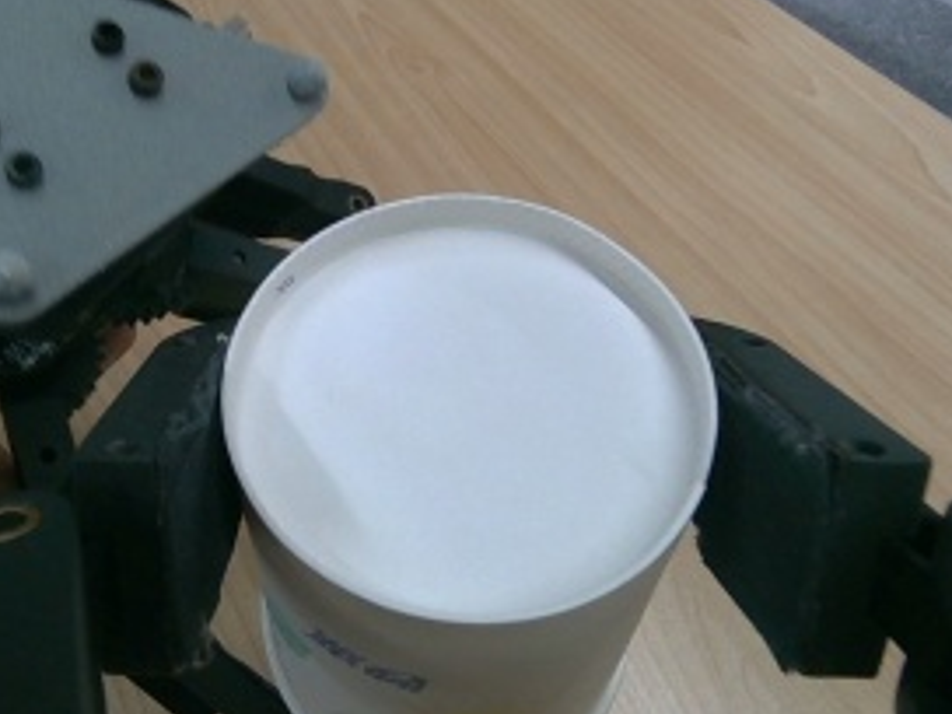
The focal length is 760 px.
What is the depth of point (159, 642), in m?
0.071
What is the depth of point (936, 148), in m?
0.362
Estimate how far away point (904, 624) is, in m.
0.068
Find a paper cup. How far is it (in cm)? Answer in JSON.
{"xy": [470, 397], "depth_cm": 8.2}
